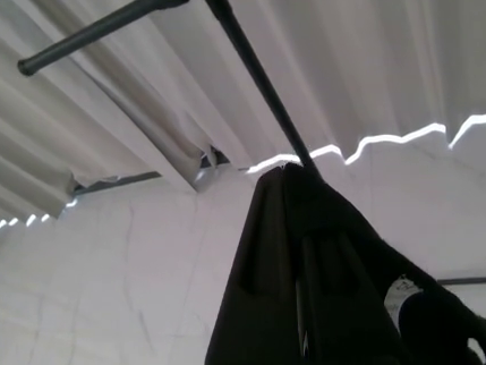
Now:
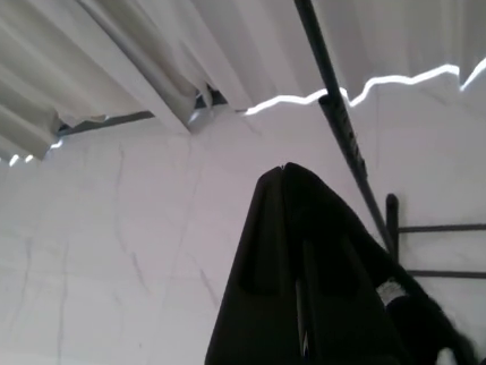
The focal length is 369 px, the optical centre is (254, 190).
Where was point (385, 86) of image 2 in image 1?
[378, 145]
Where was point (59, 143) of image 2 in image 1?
[74, 202]
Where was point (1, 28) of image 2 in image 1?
[25, 103]
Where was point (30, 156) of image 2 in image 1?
[46, 216]
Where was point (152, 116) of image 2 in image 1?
[159, 176]
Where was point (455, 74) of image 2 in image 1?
[443, 132]
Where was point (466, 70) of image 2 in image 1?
[452, 129]
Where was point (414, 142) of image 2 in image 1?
[407, 197]
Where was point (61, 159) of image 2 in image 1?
[75, 218]
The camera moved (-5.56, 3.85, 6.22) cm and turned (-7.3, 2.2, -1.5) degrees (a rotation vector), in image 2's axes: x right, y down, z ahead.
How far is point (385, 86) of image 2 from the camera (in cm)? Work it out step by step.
Same point in image 1: (378, 145)
Lens distortion: small
Corrected for the turn = (378, 145) rotated by (7.3, -2.2, 1.5) degrees = (367, 100)
Shift in x = 367 - 385 = -18 px
Pixels from centre = 367 - 254 = 113 px
Depth = (focal length * move right - pixels from centre * move ahead) / shift = (369 * (-5.56) - 113 * 6.22) / (-18) = (-2051.64 - 702.86) / (-18) = -2754.5 / (-18) = 153.0 cm
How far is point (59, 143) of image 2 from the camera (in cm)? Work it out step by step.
Same point in image 1: (74, 202)
Lens distortion: small
Corrected for the turn = (74, 202) rotated by (7.3, -2.2, 1.5) degrees = (56, 150)
Shift in y = 150 - 143 = 7 px, too small to triangulate
Depth ≈ 226.5 cm
